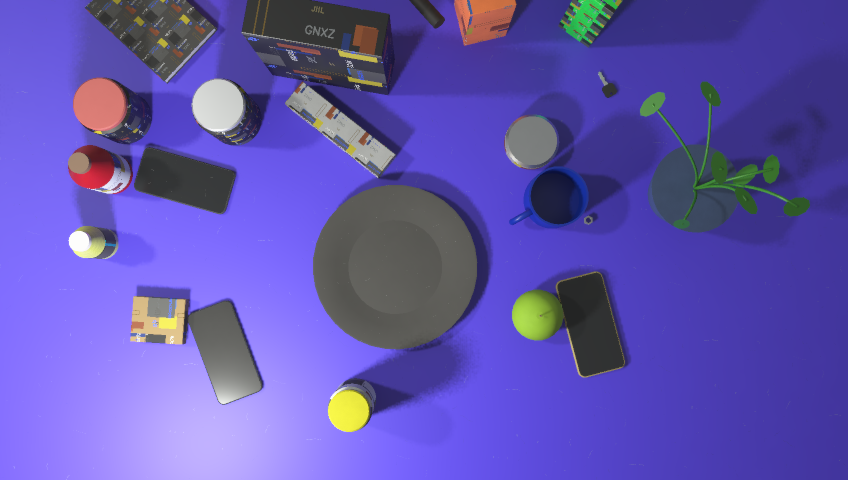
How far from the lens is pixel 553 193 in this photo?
5.500 feet

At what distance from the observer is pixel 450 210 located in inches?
65.20

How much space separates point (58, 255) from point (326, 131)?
0.474m

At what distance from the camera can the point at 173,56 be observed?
5.461ft

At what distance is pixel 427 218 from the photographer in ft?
5.475

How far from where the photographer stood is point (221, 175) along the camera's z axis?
5.483 ft

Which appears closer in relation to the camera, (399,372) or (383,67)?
(383,67)

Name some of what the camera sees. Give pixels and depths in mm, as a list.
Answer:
- box (322,43): 1390 mm
- can (531,142): 1648 mm

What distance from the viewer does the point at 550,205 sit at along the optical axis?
1676 millimetres

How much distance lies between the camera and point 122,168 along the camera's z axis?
5.315 feet

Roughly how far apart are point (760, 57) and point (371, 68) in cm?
65.2

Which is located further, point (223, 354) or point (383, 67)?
point (223, 354)

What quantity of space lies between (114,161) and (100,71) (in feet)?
0.625

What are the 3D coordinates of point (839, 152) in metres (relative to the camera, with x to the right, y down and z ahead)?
(0.667, -0.141, 1.685)

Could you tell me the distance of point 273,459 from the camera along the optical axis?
5.460 feet

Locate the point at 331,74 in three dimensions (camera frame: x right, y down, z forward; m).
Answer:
(-0.140, -0.250, 1.585)

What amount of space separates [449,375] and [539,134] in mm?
407
